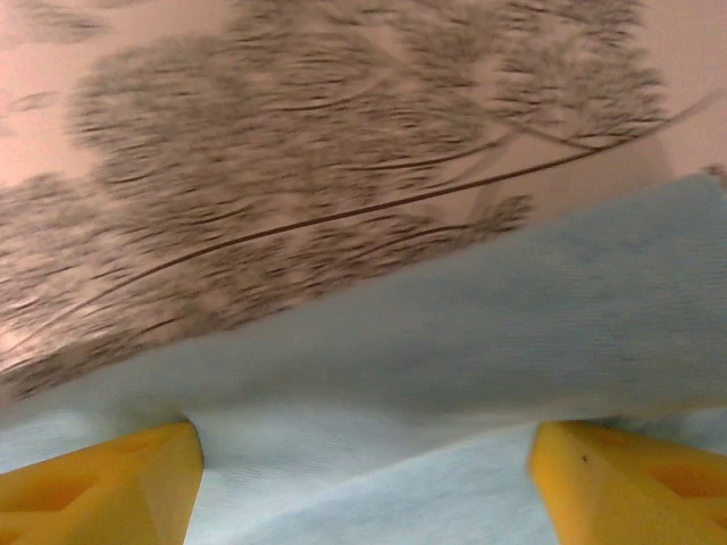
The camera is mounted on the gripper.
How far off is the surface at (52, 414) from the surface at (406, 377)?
7.4 cm
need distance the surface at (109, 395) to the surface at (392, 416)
5.8 cm
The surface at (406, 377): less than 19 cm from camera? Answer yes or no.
yes
